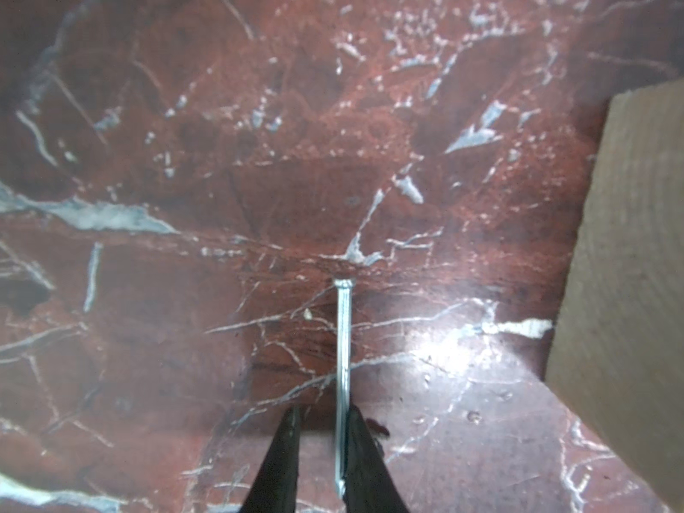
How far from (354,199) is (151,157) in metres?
0.057

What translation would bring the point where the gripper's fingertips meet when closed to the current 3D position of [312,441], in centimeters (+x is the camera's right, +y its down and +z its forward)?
(-0.4, 1.0, 0.4)

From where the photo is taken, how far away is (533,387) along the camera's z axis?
97 millimetres

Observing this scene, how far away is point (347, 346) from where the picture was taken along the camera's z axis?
0.300 feet

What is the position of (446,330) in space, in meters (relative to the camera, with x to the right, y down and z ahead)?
(0.032, 0.021, 0.091)

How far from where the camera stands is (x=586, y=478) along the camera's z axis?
108 mm

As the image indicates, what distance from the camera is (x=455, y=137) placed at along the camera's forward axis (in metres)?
0.078

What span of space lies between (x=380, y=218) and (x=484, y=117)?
1.40 inches

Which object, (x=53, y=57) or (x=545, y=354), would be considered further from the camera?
(x=545, y=354)

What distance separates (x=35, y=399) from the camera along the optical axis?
0.091 metres

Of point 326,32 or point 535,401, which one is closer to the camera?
point 326,32

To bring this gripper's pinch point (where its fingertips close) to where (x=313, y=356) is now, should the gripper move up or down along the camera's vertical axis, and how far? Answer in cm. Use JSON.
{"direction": "up", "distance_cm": 2.0}

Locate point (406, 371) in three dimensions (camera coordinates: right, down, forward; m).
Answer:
(0.020, 0.034, 0.094)

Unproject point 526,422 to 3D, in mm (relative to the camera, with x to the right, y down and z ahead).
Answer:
(61, 52, 101)

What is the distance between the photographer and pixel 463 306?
0.090 m

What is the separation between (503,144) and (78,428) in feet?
0.523

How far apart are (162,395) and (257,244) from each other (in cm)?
6.0

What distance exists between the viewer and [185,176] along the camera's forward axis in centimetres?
7.7

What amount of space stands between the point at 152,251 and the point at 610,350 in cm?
12.1

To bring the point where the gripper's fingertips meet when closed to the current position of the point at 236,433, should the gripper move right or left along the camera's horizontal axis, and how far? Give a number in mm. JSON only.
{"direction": "left", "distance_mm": 30}

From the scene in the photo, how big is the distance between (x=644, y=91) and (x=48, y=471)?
20.9cm

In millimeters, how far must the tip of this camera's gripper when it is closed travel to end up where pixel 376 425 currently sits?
19

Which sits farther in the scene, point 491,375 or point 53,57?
point 491,375

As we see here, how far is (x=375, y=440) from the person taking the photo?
100 mm

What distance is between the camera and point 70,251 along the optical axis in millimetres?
80
